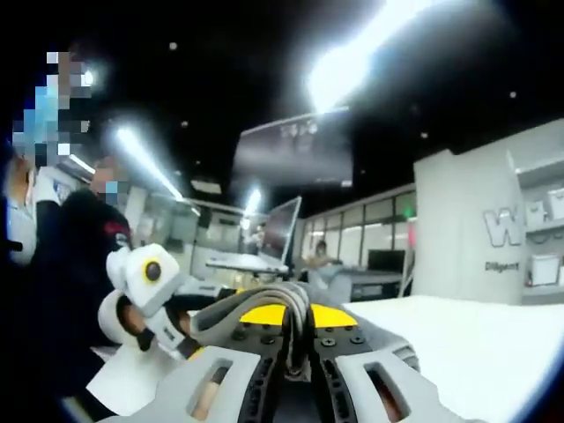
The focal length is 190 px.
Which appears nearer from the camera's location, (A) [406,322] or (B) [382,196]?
(A) [406,322]

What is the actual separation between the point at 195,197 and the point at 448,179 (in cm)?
557.8

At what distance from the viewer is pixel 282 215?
0.74 m

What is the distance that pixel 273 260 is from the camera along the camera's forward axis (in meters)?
0.64

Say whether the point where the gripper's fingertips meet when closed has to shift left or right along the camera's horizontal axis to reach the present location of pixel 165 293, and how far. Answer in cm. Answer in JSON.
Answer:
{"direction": "left", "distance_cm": 15.7}

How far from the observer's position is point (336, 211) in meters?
5.68

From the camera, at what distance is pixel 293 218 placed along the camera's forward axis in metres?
0.63

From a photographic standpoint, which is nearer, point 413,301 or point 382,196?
point 413,301

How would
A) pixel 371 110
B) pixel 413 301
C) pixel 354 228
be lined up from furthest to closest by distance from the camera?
pixel 354 228 → pixel 371 110 → pixel 413 301

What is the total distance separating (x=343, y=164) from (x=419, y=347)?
0.59 meters

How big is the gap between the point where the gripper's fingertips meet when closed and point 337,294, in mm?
2281

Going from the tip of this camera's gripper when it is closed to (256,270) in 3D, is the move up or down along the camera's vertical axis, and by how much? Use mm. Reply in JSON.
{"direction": "down", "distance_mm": 104}

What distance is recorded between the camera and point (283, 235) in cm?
65.7

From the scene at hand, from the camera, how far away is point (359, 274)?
87.84 inches

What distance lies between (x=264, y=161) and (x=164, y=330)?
2.477ft

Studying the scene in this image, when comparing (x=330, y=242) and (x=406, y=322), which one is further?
(x=330, y=242)

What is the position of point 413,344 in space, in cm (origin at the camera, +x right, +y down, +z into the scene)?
(27.0, 28.2, 28.6)

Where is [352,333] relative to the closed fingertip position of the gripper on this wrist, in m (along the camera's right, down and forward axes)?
(0.019, 0.002, -0.049)

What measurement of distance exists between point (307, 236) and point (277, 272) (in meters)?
5.55

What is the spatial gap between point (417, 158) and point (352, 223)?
2721 mm

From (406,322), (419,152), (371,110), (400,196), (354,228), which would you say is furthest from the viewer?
(354,228)

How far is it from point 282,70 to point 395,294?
3.21 m

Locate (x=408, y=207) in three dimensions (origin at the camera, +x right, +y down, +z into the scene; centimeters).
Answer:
(238.3, -25.1, 337.5)

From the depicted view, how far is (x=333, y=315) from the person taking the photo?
10.0cm

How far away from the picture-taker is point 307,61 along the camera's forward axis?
1.29 metres

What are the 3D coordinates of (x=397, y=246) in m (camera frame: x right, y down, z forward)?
(2.176, 0.561, 3.468)

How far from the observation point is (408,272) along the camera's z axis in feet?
7.54
